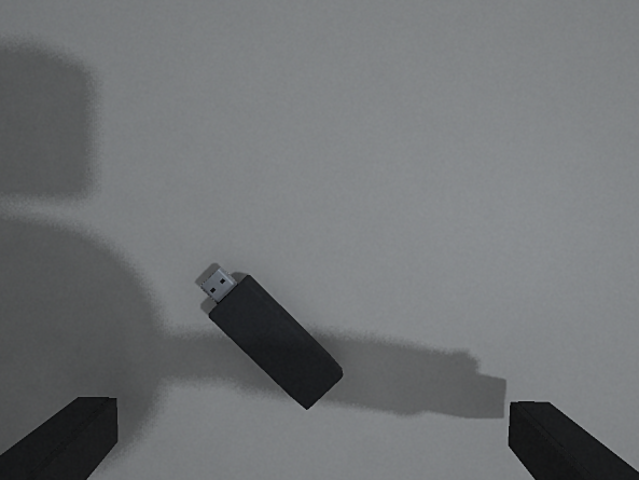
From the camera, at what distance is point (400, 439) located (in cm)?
13.8

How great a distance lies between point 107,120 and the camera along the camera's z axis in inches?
4.95

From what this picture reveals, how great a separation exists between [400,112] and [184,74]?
59 mm

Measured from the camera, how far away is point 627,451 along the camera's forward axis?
0.140m

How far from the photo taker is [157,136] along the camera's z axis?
4.98 inches

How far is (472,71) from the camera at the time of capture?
12.7cm

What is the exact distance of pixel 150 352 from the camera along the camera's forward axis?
13.3 cm

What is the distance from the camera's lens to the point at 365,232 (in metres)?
0.131

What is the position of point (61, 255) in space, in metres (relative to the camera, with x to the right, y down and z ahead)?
(-0.072, 0.004, 0.129)

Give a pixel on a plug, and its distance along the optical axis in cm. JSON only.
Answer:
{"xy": [272, 338], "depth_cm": 12.5}

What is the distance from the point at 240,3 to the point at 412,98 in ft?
0.171

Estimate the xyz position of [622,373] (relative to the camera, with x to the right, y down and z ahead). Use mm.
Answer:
(89, 39, 138)

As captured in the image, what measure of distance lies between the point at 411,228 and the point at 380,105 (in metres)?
0.035

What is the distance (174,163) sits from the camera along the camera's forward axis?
0.418 ft

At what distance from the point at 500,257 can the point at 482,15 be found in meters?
0.066
